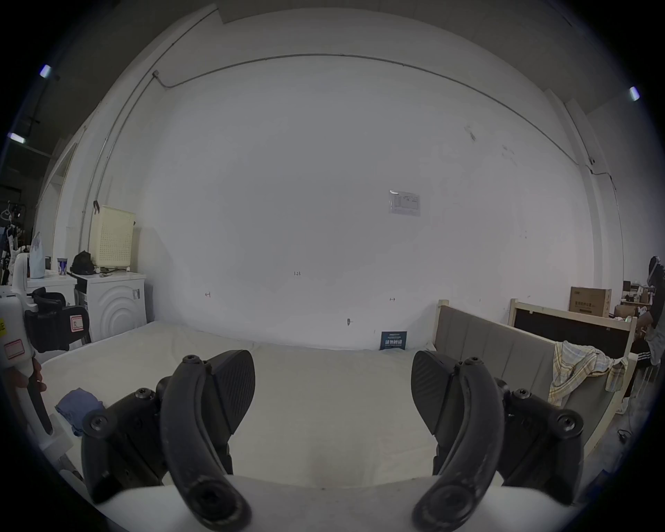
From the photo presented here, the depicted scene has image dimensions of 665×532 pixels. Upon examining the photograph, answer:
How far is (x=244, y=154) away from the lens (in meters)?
1.21

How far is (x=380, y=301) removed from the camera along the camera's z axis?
1.21 meters

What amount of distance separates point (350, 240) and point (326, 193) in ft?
1.14

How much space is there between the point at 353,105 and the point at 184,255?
173.5cm

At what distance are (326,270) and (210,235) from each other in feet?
2.80

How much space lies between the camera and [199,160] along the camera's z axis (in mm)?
1202

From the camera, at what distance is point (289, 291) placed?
1.20 m

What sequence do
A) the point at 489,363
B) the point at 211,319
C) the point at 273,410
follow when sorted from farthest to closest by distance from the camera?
the point at 211,319 → the point at 489,363 → the point at 273,410

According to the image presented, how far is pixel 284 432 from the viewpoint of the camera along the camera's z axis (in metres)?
0.44

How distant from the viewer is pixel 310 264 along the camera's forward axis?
120.9cm

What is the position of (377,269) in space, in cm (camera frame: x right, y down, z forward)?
(28.2, 1.9, 121.4)

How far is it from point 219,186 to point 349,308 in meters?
1.25

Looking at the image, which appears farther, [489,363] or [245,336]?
[245,336]

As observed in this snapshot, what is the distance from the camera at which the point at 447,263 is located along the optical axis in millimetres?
1222

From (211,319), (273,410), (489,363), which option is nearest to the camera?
(273,410)

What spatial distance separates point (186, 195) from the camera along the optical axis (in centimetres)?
120.2

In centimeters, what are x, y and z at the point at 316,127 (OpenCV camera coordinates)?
(-11.6, -102.1, 121.3)

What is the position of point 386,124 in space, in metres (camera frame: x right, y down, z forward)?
(0.414, -1.092, 1.222)

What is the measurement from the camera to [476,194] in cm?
123.4

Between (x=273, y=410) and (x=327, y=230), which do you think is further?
(x=327, y=230)

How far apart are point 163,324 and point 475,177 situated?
2.66 meters

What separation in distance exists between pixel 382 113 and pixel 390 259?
1169mm
